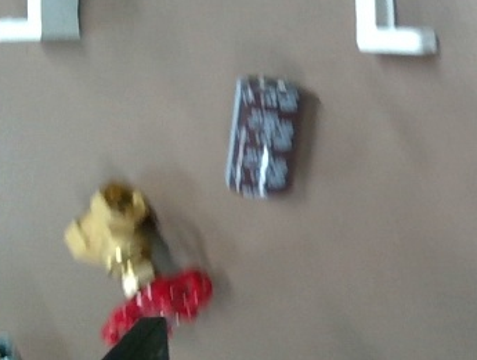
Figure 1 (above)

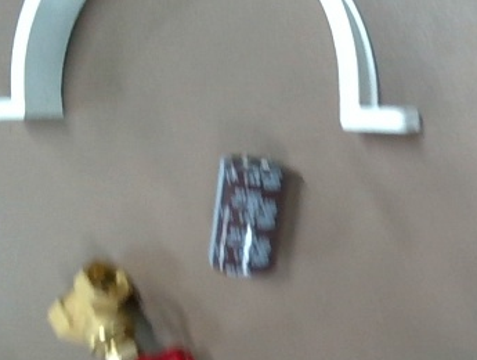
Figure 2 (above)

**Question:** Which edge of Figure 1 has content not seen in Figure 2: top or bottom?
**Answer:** Bottom

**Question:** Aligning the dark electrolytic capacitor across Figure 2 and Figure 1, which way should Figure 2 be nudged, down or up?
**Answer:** Up

